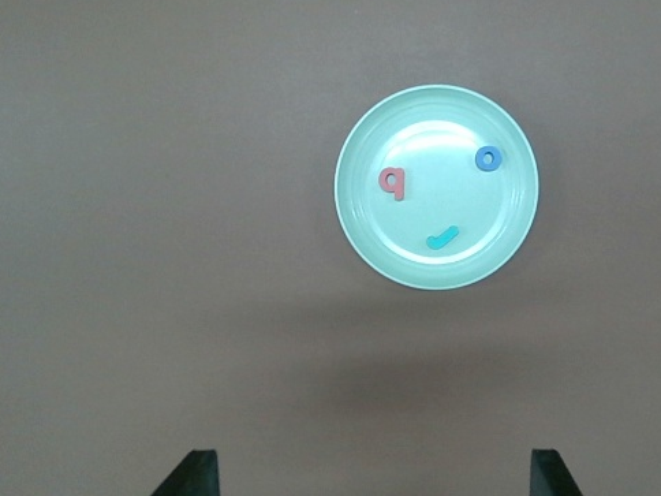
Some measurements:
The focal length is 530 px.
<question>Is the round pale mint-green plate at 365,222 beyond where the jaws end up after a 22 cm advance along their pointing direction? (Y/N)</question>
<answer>Y</answer>
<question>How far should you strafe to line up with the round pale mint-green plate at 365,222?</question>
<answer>left: 35 mm</answer>
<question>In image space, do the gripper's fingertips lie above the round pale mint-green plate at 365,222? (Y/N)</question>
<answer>N</answer>
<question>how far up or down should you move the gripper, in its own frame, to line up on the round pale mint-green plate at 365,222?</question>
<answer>up: 69 mm</answer>
